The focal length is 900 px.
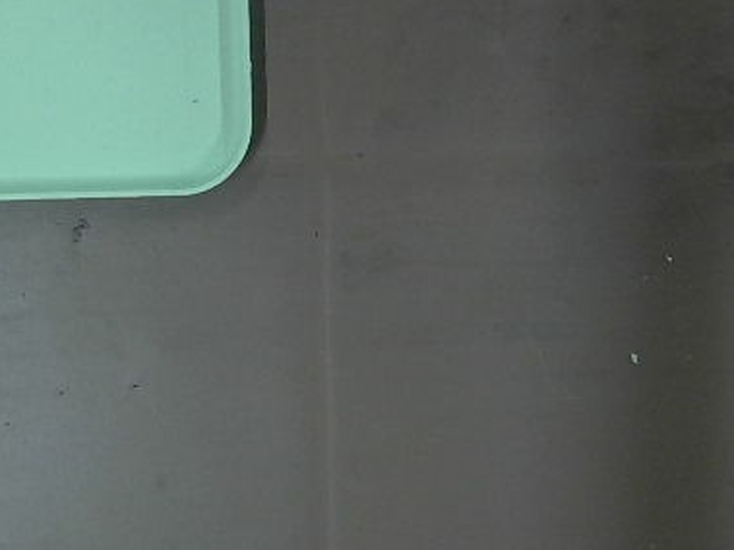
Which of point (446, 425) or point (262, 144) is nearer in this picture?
point (262, 144)

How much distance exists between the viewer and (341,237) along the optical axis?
447 millimetres

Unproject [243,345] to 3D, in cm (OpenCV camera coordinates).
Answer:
(-6.2, 3.5, 44.7)

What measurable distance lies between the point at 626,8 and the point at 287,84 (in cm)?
16.9

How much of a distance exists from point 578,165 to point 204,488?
9.75 inches

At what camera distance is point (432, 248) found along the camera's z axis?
45.4cm

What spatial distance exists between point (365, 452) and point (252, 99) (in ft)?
0.609

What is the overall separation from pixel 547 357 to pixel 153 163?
0.219 m

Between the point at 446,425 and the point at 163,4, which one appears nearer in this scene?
the point at 163,4

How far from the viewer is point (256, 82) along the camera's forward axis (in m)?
0.432

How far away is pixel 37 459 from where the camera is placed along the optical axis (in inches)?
17.35

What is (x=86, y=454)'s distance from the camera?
0.443 m

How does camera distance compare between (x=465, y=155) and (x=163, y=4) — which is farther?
(x=465, y=155)

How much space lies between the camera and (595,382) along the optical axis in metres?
0.472

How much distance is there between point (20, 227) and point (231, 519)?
182 mm

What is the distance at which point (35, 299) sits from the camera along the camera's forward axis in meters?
0.432

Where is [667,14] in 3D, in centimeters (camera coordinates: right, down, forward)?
(14.5, -12.7, 45.5)

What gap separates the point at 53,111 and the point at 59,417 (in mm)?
152

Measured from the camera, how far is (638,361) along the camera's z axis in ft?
1.555

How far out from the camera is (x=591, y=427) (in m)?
0.475

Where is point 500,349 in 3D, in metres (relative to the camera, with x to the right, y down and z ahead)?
(0.067, 0.038, 0.464)
